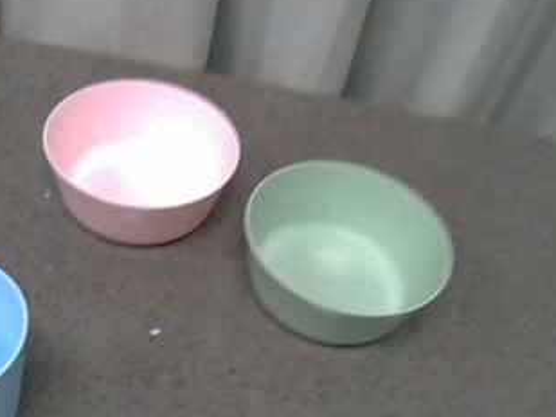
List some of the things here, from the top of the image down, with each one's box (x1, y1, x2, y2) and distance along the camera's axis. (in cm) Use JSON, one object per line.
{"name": "pink bowl", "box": [43, 79, 241, 244], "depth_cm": 48.2}
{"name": "green bowl", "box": [245, 160, 453, 345], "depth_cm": 44.6}

